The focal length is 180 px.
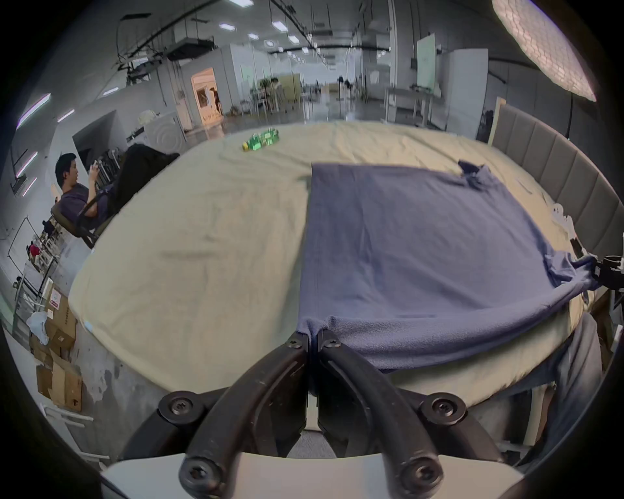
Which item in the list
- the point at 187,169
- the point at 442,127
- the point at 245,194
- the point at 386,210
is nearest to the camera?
the point at 386,210

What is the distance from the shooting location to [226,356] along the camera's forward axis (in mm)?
178

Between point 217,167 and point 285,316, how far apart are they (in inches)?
22.98

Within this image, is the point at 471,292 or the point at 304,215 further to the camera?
the point at 304,215

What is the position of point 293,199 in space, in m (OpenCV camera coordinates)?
(-0.037, -0.101, 0.358)

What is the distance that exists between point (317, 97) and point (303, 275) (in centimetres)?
706.4

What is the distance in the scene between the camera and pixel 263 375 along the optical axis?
0.203ft

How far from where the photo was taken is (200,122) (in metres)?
5.079

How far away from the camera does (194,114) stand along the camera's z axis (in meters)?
4.776

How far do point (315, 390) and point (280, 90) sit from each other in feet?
22.322

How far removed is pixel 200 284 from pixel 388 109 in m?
4.012

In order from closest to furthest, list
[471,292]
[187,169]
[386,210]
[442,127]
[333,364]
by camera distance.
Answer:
1. [333,364]
2. [471,292]
3. [386,210]
4. [187,169]
5. [442,127]

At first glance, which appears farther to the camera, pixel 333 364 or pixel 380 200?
pixel 380 200

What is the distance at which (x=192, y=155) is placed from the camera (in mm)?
776

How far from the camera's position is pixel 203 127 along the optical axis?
15.969 feet

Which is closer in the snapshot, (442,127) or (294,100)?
(442,127)

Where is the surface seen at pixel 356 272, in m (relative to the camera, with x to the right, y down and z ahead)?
(0.056, 0.028, 0.230)

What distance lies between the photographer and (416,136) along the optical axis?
65.0 cm

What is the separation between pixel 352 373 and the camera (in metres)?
0.064

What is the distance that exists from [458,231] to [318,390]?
33.3 cm

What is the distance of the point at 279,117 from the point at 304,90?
244.9cm

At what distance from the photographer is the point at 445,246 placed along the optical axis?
24.4 cm

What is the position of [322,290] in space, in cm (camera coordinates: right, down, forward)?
(1.3, 4.8, 21.7)
